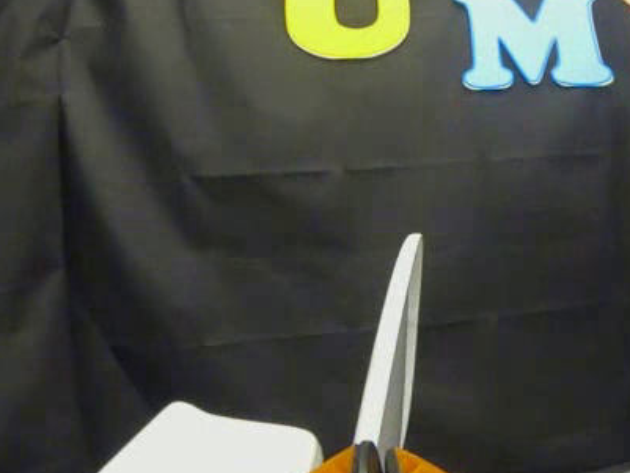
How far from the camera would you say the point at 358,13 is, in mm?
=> 1096 millimetres
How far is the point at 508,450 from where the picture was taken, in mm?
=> 1087 millimetres
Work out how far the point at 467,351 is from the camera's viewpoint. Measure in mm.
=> 1088 millimetres
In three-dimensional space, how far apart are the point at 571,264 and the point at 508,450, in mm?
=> 543 millimetres
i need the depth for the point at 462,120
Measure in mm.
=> 1088 millimetres
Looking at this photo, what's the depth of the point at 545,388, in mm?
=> 1081 millimetres
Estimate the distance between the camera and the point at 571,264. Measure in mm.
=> 1075 millimetres
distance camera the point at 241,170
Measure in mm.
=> 1085 millimetres
